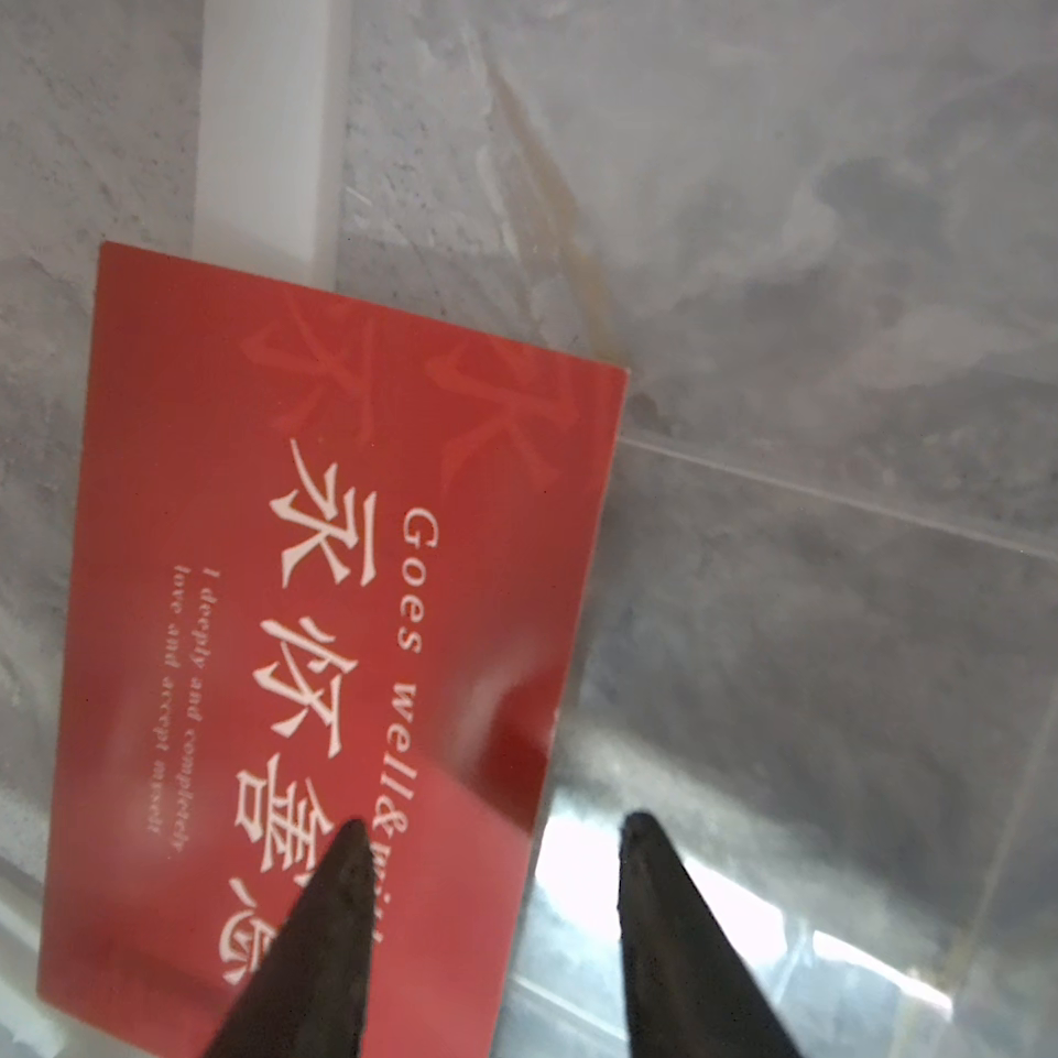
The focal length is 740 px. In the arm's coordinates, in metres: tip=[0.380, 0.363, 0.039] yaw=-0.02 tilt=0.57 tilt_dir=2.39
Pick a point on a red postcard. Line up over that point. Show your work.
Red postcard: at (312, 590)
Spot straight below the gripper: (574, 770)
Gap right in the image ≈ -0.042 m
Gap up in the image ≈ 0.025 m
Image right, in the arm's axes = (cos(yaw), sin(yaw)) = (cos(-0.02), sin(-0.02)) = (1.000, -0.020)
Image up, in the arm's axes = (-sin(yaw), cos(yaw)) = (0.020, 1.000)
Move = gap right × image right + gap up × image up = -0.042 × (1.000, -0.020) + 0.025 × (0.020, 1.000) = (-0.042, 0.026) m
New position = tip + move = (0.380, 0.363) + (-0.042, 0.026) = (0.338, 0.389) m
Distance to move = √((-0.042)² + 0.026²) = 0.049 m
Lined up before the move (within 0.02 m)? 0.049 ≥ 0.02, so no
